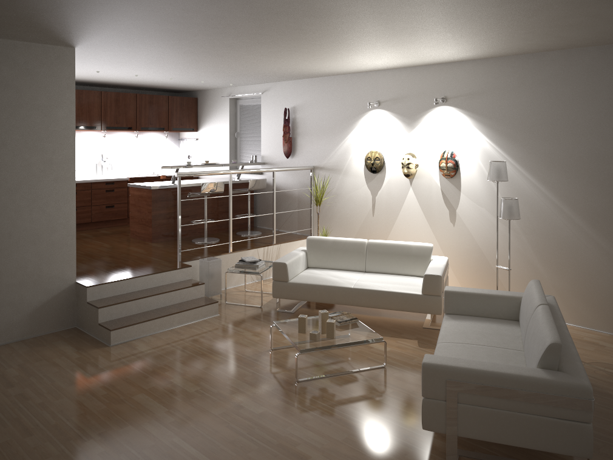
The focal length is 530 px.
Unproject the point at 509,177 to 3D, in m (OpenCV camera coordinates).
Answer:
(2.22, -0.57, 5.80)

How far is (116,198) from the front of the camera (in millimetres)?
8804

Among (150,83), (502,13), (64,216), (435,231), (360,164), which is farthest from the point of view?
(150,83)

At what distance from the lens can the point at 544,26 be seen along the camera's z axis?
4111mm

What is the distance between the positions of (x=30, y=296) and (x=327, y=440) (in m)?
3.27

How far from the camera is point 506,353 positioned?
385 cm

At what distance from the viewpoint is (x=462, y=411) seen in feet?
10.5

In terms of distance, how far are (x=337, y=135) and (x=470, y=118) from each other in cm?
203

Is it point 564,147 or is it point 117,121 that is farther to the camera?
point 117,121

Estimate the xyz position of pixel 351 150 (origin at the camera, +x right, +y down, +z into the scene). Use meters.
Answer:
(0.62, -1.10, 7.29)

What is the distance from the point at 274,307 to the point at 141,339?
4.99 feet

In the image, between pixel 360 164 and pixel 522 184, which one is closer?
pixel 522 184

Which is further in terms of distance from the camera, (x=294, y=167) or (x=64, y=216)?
(x=294, y=167)

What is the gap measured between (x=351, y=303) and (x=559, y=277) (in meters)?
2.16

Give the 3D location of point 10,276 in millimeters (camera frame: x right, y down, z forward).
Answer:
(-2738, 420, 5048)

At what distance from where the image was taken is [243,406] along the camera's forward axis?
13.0 feet

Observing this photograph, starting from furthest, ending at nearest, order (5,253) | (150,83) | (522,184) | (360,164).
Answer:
(150,83) → (360,164) → (522,184) → (5,253)

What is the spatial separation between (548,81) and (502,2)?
2.31 meters

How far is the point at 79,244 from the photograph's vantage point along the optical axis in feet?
24.3

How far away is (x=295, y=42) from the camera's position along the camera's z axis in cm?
479

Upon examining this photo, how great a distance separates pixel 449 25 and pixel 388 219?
328 cm

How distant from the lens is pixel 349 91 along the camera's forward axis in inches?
282

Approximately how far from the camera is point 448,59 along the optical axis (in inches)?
229
